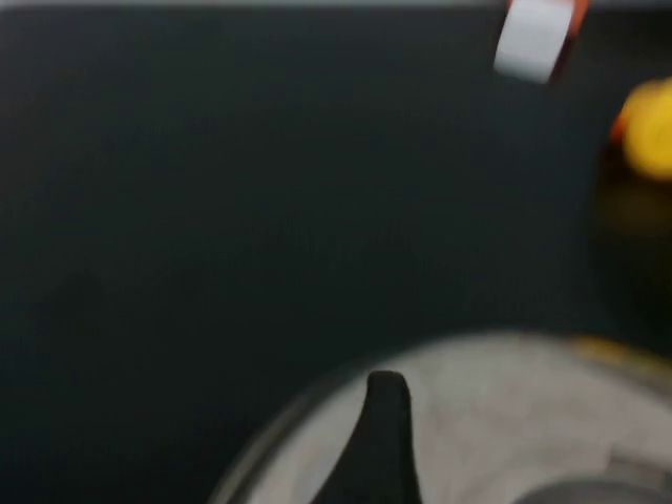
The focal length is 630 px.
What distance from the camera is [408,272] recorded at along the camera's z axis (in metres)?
0.233

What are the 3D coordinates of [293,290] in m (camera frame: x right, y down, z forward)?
(-0.014, 0.011, 0.224)

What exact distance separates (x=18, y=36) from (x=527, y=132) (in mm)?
257

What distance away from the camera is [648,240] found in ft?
0.830

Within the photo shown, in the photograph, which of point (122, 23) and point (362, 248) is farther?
point (122, 23)

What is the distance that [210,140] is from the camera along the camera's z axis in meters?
0.280

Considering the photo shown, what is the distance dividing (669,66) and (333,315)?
255mm

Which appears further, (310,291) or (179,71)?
(179,71)

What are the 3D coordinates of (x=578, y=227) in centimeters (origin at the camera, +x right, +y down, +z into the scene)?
(9.8, -1.3, 25.5)

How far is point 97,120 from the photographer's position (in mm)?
284

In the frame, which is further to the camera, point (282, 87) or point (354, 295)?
point (282, 87)

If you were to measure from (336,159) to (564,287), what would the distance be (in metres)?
0.108

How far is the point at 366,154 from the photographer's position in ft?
0.916

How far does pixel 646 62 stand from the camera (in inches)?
13.65

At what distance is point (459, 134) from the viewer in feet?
0.963

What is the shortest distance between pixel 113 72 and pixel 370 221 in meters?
0.154

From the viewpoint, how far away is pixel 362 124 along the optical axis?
11.58 inches

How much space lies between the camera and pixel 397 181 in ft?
0.880

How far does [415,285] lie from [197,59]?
0.175 m

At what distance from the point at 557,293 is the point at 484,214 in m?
0.045

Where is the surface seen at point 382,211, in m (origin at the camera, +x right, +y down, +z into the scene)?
(0.020, -0.020, 0.254)
